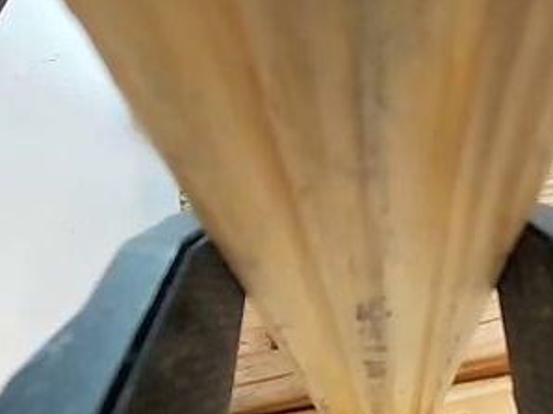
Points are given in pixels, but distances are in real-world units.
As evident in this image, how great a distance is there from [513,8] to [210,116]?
1.23 inches

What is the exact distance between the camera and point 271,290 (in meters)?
0.088

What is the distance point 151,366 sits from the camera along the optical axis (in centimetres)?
6.7

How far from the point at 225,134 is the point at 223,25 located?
0.043 ft

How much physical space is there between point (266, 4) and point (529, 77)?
26 mm

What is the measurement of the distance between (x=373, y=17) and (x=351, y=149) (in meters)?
0.016

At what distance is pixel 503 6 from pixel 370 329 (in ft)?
0.201

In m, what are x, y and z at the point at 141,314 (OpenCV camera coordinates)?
(-0.015, 0.012, 0.069)

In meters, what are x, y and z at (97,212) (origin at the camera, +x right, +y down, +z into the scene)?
(-0.083, 0.002, 0.292)

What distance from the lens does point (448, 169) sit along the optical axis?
0.200ft

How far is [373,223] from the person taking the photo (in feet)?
0.225

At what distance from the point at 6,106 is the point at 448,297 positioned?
1.053 feet

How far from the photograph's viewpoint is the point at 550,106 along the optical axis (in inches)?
2.16

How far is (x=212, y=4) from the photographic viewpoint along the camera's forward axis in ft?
0.162

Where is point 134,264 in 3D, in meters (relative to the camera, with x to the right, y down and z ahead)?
(-0.017, 0.007, 0.077)

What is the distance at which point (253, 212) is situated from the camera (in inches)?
2.77

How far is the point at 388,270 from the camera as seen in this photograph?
3.04 inches

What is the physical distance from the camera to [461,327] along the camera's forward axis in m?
0.098
